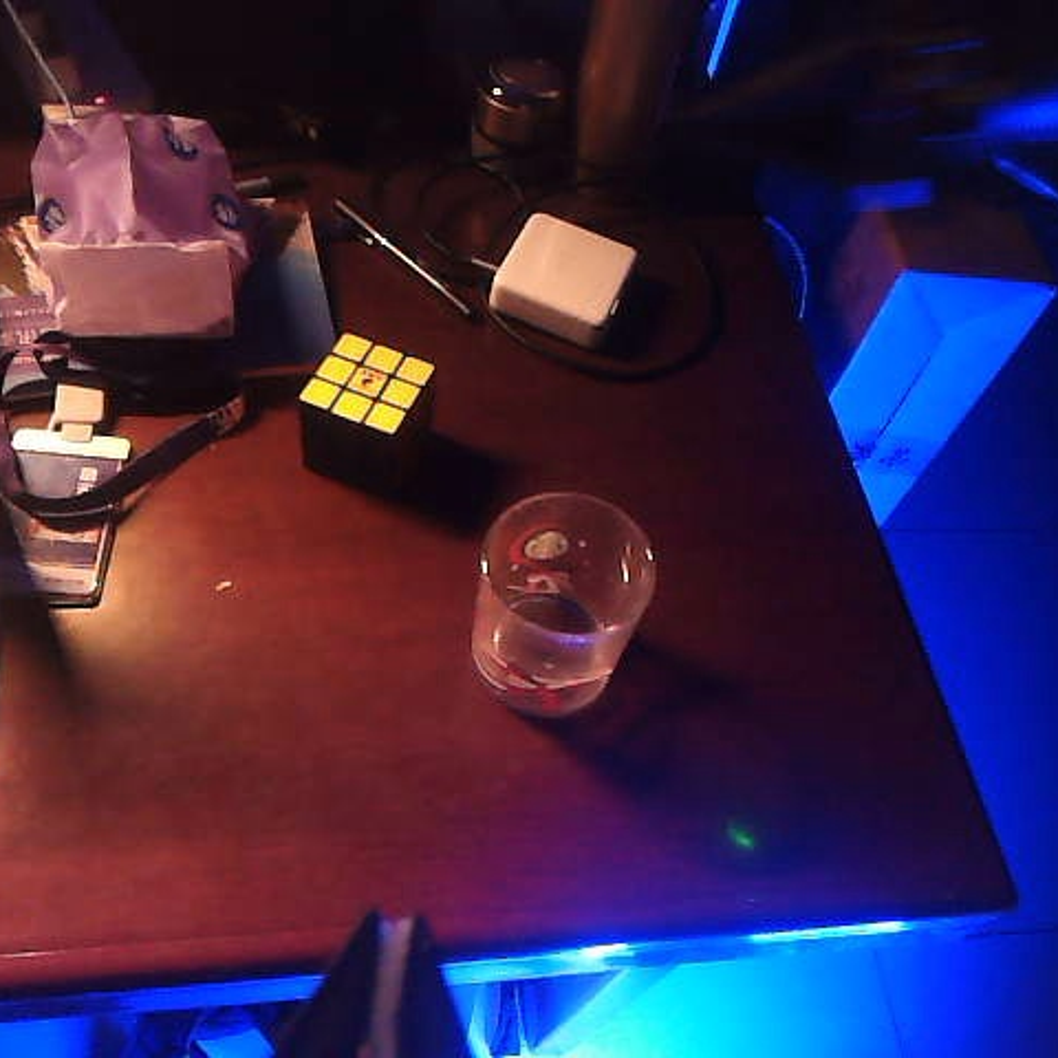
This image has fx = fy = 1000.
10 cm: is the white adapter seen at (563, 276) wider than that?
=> no
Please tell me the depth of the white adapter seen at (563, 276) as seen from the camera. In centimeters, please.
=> 64.7
